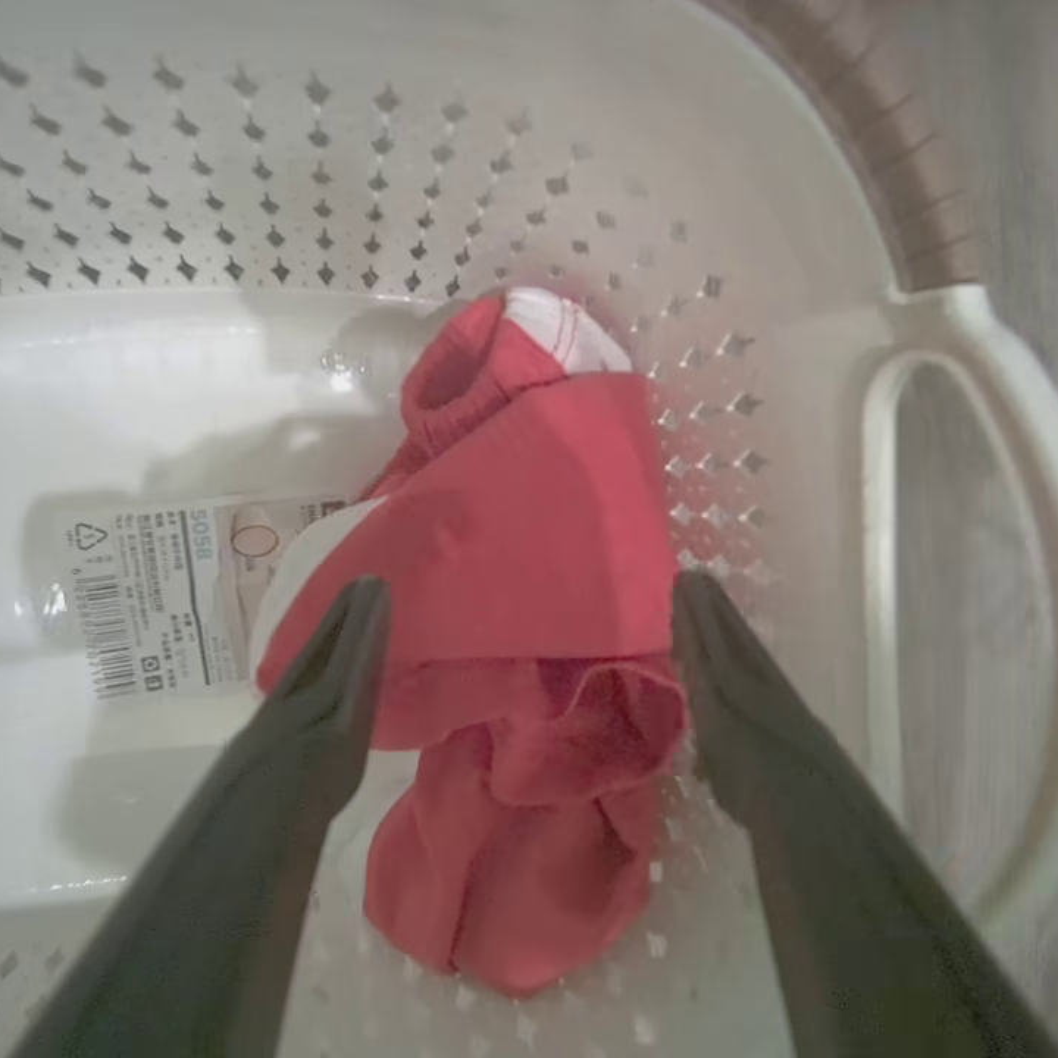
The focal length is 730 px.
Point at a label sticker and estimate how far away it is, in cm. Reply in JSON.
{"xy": [166, 560], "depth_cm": 23.7}
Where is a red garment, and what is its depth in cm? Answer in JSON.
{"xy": [513, 538], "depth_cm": 16.6}
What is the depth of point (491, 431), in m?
0.167
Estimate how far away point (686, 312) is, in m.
0.157
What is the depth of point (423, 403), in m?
0.190
